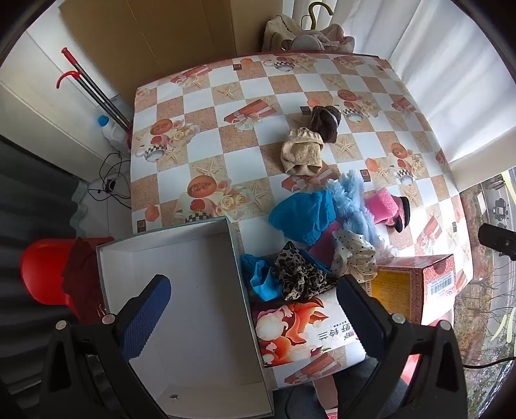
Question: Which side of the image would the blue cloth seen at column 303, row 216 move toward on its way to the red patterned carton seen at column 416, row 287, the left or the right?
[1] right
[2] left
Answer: [1] right

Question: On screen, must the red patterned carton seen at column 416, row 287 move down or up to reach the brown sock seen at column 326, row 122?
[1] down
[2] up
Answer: [2] up

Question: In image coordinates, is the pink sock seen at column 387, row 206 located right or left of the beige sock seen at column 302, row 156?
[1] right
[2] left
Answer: [1] right

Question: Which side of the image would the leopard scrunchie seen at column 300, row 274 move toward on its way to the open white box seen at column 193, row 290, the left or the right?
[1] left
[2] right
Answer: [1] left

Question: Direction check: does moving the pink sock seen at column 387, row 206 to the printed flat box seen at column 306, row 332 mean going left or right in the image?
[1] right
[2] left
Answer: [2] left

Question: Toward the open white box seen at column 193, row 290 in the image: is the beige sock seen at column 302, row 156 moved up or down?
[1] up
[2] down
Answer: [2] down

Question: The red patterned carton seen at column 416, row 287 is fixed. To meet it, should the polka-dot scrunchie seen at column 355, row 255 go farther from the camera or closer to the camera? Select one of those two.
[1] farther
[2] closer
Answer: [2] closer

